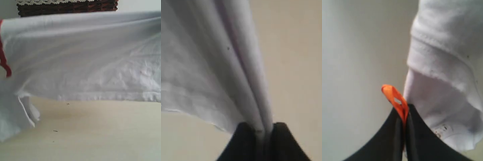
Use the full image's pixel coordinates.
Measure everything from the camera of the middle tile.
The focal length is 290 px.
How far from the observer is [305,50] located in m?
0.571

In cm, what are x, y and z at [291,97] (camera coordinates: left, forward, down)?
(-9.8, 55.9, 3.3)

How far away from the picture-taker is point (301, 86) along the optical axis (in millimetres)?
570

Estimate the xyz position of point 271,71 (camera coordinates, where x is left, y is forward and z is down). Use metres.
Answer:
(-0.055, 0.529, -0.016)

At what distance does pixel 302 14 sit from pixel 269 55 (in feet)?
0.380

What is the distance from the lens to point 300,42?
56.2 cm

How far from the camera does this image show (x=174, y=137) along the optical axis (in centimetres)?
44.2

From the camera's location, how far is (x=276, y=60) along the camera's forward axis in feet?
1.752

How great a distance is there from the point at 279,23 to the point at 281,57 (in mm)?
64

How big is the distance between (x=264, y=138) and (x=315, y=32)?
516 mm

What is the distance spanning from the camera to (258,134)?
10.5cm

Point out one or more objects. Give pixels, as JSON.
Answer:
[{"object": "shirt", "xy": [191, 23]}]

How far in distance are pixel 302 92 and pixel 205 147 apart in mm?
224

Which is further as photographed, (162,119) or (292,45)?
(292,45)

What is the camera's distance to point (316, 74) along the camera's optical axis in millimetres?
591

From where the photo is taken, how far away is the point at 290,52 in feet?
1.807
